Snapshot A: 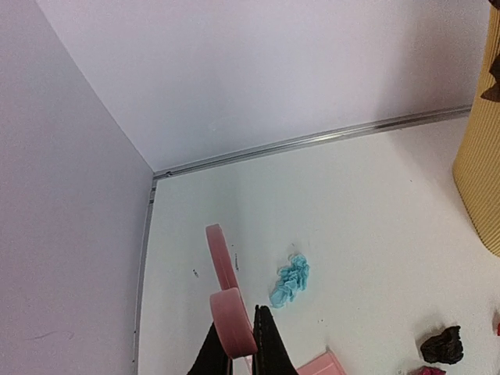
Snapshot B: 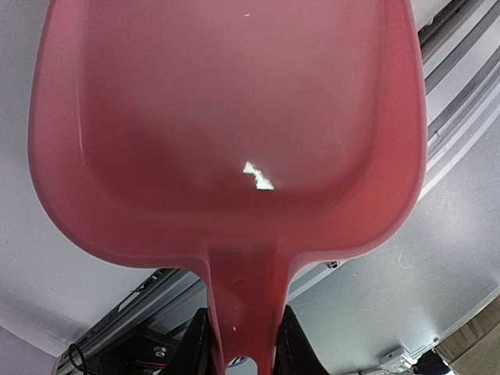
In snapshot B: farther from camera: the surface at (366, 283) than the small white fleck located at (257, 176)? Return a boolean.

true

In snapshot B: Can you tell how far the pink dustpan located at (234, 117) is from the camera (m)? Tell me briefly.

Somewhere near 0.090 m.

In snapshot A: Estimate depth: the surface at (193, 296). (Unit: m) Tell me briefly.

Its depth is about 0.347 m.

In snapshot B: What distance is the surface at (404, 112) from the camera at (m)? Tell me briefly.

I'd say 0.082 m.

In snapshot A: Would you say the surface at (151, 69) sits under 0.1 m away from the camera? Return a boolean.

false

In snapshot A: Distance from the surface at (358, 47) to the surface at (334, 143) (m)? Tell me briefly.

Roughly 0.170 m in a straight line.

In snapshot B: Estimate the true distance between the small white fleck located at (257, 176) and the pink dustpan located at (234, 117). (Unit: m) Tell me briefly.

Estimated: 0.022 m.

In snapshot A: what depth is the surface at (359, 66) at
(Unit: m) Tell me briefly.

0.376 m from the camera.

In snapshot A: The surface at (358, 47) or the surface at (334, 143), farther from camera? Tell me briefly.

It would be the surface at (334, 143).

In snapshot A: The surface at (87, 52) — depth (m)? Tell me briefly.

0.325 m or so.

